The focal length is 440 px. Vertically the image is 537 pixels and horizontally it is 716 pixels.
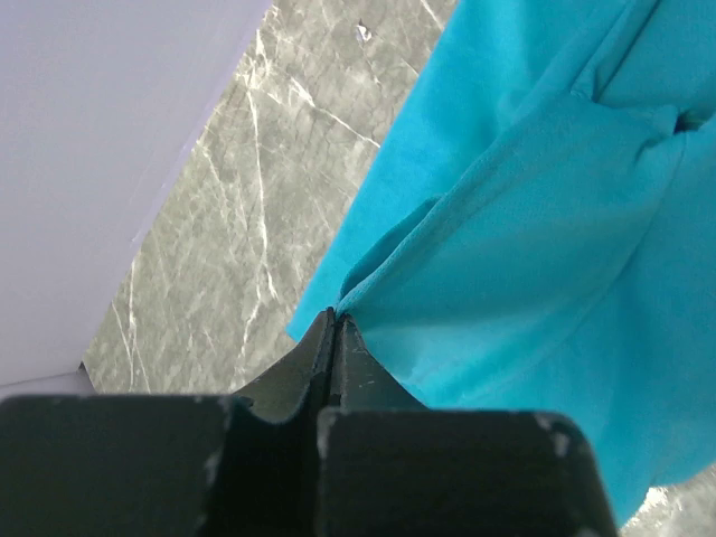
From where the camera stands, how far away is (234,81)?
1.154 ft

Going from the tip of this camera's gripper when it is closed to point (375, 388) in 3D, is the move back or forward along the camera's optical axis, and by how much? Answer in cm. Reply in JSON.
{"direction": "back", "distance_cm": 6.5}

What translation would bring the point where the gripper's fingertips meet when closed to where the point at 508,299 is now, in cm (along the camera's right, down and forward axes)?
(7.7, -0.5, 5.5)

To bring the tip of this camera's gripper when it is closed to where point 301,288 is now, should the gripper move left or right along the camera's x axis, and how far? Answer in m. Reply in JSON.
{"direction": "left", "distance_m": 0.034}

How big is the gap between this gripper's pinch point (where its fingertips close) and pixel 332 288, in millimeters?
142

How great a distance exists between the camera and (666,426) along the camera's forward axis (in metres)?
0.187

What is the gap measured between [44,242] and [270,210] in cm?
21.7

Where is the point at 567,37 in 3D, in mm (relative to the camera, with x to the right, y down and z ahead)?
(101, -111, 206)

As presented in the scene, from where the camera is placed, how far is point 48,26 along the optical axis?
10.34 inches

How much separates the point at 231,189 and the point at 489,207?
23.6 cm

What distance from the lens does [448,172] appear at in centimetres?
24.1

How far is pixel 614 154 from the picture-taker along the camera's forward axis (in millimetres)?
188

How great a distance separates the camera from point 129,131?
348 mm

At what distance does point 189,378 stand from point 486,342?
0.989 feet

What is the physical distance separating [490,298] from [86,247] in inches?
15.28

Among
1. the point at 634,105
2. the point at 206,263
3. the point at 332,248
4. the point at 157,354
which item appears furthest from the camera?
the point at 157,354

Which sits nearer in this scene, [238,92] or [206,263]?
[238,92]

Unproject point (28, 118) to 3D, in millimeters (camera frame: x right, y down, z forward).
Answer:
(-224, -105, 296)

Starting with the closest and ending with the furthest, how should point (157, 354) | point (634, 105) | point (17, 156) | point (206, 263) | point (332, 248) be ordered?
point (634, 105) → point (332, 248) → point (17, 156) → point (206, 263) → point (157, 354)

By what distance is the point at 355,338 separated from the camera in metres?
0.118

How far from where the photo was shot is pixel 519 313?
0.684 ft

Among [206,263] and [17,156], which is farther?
[206,263]

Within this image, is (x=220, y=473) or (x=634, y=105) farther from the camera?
(x=634, y=105)

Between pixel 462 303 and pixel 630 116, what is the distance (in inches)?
4.30

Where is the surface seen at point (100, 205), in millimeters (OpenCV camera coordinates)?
(-229, -59, 388)

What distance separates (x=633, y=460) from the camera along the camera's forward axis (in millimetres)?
193

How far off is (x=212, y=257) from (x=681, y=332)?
33.1 cm
